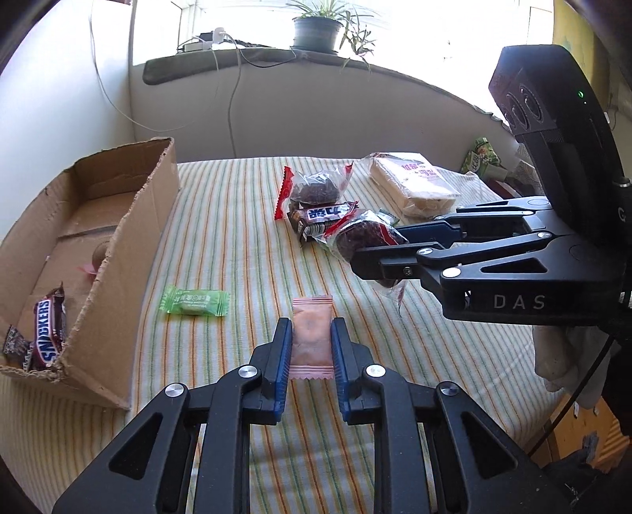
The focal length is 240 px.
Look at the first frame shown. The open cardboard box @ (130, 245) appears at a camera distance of 12.1cm.
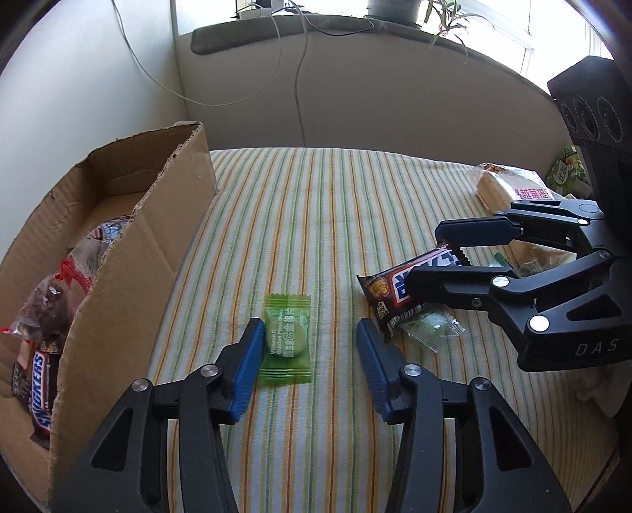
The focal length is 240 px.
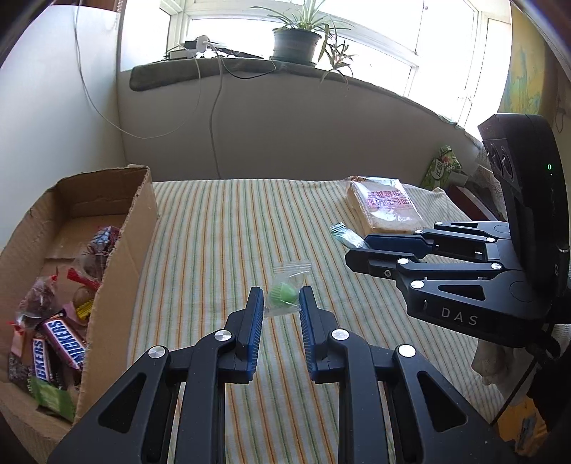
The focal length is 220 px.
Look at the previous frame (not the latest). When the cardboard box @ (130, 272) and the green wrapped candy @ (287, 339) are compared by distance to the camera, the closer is the cardboard box.
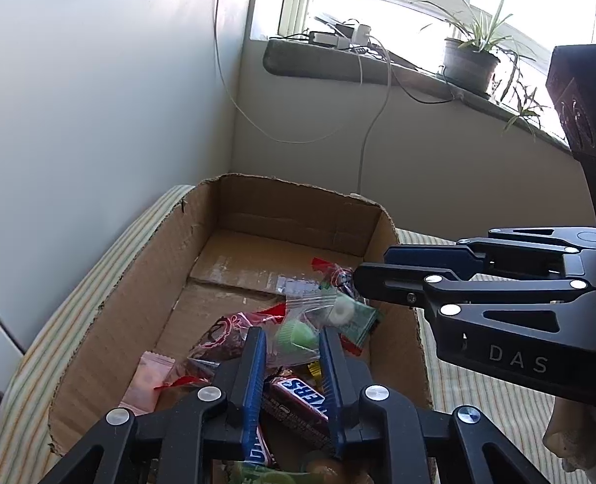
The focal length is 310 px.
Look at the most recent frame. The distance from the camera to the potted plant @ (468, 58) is 51.7cm.
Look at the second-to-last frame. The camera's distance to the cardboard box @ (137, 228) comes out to 16.3cm.
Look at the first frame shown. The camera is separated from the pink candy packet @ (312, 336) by 11.8cm.
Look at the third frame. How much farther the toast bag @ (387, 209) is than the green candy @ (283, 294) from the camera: 13.9cm.
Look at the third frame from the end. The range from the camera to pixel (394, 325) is 11.6cm.
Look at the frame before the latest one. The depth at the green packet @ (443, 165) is 71.5cm.
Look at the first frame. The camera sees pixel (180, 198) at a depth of 23.7cm.
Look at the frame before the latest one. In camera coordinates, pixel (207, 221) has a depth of 24.1cm.
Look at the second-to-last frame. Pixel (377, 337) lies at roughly 16.7cm from the camera.
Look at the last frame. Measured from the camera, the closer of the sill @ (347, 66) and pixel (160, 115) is pixel (160, 115).
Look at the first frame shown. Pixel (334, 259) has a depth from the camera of 20.4cm.
